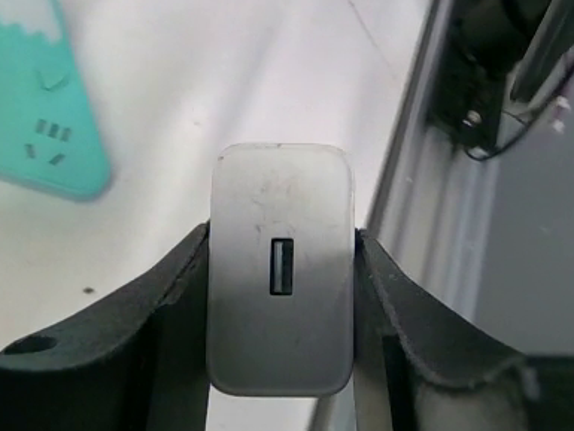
The spot at pixel (x=197, y=348) has a depth from the camera of 11.5 cm.
Out of the spot at pixel (x=404, y=176) and the spot at pixel (x=64, y=282), the one further from the camera is the spot at pixel (x=404, y=176).
The camera is separated from the spot at pixel (x=352, y=158) by 42.9 cm.
